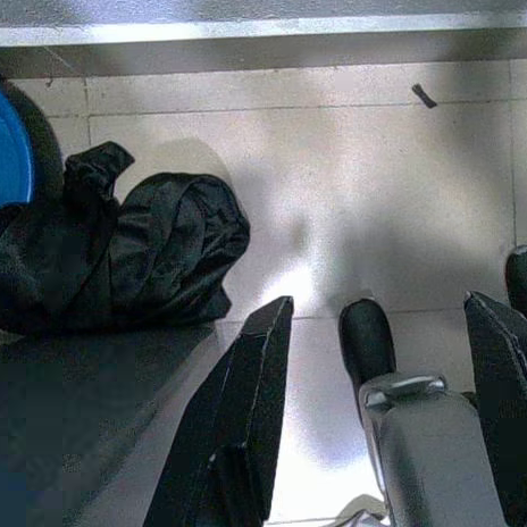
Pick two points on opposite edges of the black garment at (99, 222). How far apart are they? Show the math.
True size: about 23.4 cm
Edges: (95, 147), (105, 329)
Apparent size = sqrt((105 - 95)^2 + (329 - 147)^2) = 182 px
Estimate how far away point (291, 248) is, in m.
0.642
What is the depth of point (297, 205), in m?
0.641
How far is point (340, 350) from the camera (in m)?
0.648
